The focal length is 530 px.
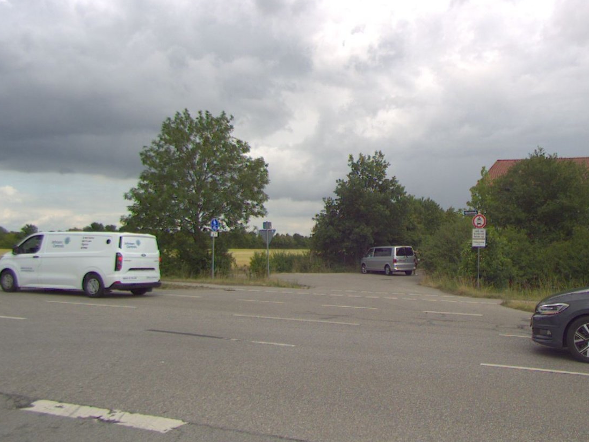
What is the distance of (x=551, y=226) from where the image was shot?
2623 centimetres

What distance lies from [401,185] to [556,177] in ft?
52.0

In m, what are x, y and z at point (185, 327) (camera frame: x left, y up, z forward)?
(1.92, -1.84, 9.71)

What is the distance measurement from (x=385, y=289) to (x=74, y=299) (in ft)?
37.1

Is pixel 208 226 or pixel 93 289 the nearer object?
pixel 93 289

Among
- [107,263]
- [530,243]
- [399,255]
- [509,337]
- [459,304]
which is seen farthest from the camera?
[399,255]

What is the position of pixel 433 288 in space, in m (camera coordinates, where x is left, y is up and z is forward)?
(-5.96, -2.77, 22.01)

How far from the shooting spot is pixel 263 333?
9308 millimetres

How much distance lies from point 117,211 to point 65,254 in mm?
10862

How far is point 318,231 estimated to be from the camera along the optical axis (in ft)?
139

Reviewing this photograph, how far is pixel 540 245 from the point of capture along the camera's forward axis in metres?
24.0

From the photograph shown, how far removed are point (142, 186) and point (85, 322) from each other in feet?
62.3

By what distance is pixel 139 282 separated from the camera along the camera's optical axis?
15627mm

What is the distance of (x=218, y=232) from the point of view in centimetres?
2983

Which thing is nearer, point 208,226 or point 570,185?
point 208,226

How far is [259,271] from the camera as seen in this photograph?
2643cm

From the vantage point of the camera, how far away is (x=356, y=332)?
930 centimetres

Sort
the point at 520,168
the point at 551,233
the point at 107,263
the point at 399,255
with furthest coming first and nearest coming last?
the point at 399,255, the point at 520,168, the point at 551,233, the point at 107,263

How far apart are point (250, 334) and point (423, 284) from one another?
1593 centimetres

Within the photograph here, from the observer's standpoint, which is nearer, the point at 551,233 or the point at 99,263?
the point at 99,263

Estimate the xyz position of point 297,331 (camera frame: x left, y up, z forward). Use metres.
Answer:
(-0.06, -1.89, 9.44)

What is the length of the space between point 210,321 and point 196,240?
59.7 feet

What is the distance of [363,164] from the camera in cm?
4160
